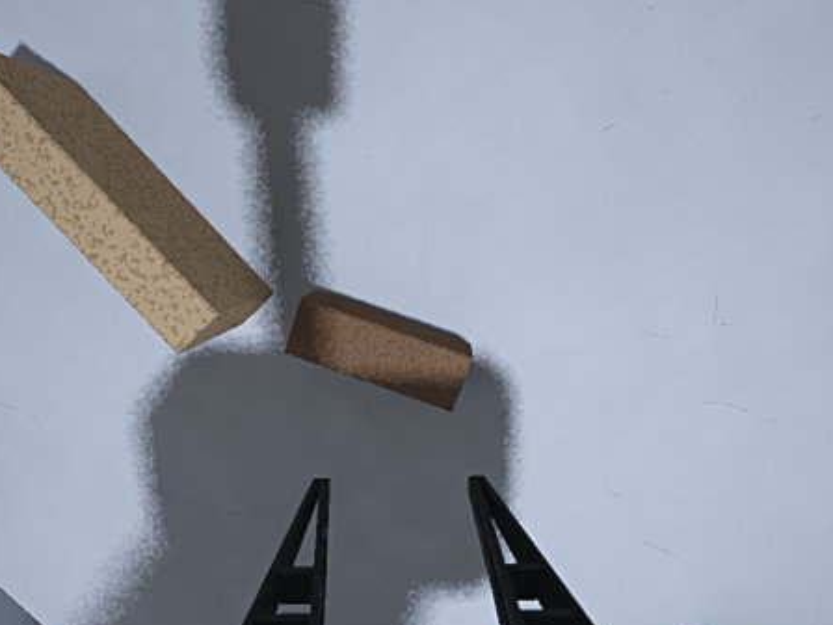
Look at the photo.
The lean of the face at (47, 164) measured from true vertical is 90 degrees.
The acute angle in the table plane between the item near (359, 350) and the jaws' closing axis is 19 degrees.
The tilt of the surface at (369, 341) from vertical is 90 degrees.
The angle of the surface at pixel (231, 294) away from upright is 0 degrees.
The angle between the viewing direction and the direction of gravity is 8 degrees.
